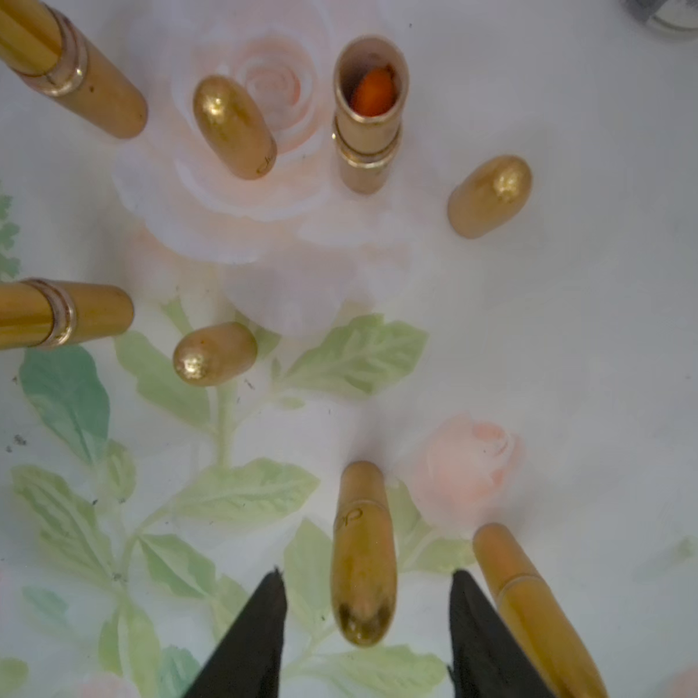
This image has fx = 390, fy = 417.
| fingertips to the bullet-shaped gold cap located at x=490, y=197 | 4.1 inches. |
| fingertips to the round gold lipstick tube located at x=362, y=563 | 0.3 inches. |
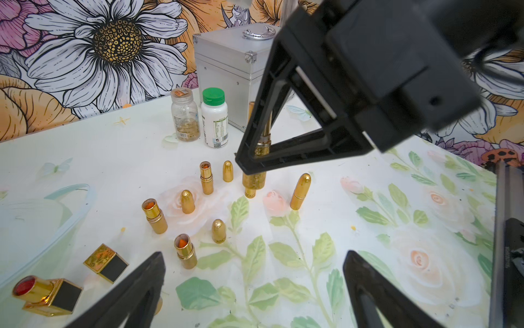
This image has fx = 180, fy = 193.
| fingertips to the white bottle located at x=213, y=107 | 11.5 inches. |
| fingertips to the gold cap located at x=219, y=226 | 6.4 inches. |
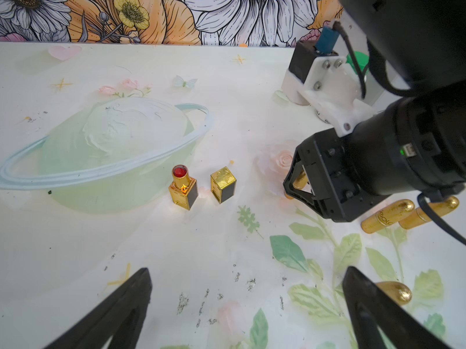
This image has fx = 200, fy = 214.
| fingertips to the gold glittery bullet-shaped lipstick located at x=183, y=188 | 5.6 inches. |
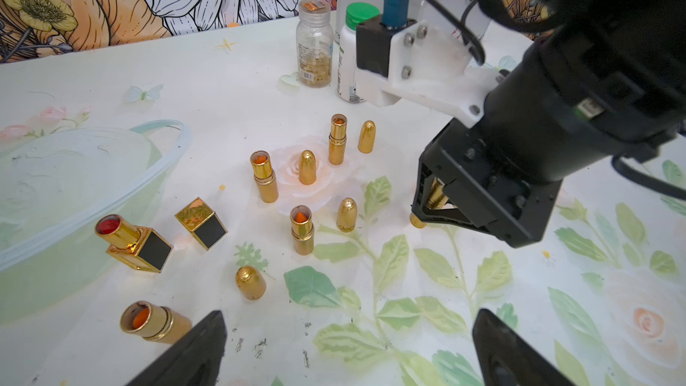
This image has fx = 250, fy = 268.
| fingertips to the white bottle located at x=359, y=12 | 12.1 inches. |
